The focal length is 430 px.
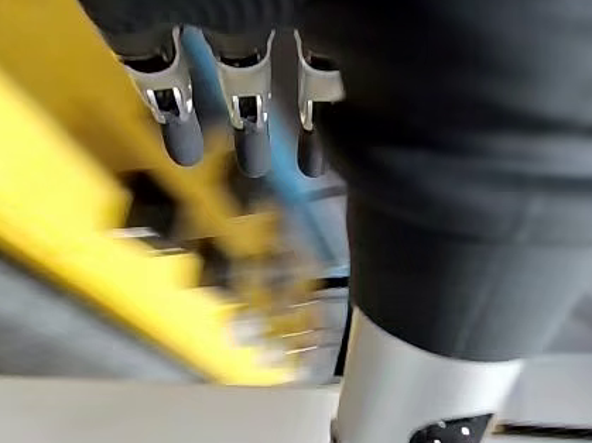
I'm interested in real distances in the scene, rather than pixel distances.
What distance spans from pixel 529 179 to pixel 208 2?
1.94 inches

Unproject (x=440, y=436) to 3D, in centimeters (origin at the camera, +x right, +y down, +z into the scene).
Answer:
(2.7, 4.1, 7.6)

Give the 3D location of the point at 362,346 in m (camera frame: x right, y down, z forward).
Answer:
(0.012, 0.023, 0.076)

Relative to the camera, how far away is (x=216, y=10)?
66 mm

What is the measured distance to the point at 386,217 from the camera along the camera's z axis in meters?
0.061

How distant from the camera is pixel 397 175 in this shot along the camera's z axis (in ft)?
0.180

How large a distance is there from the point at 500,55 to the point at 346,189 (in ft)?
0.086

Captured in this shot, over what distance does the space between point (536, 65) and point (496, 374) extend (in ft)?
0.158

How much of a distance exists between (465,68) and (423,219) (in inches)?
0.74

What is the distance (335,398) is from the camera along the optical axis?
0.172m

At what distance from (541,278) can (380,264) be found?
0.073 feet

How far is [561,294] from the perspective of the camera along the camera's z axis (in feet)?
0.204

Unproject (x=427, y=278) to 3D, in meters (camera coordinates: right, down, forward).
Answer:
(0.020, 0.008, 0.062)

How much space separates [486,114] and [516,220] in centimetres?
1.4

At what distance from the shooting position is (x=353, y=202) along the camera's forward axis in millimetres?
65

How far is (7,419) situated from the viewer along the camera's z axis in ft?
0.661

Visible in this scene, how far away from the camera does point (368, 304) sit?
0.072 metres

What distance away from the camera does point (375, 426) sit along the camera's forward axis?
80 mm
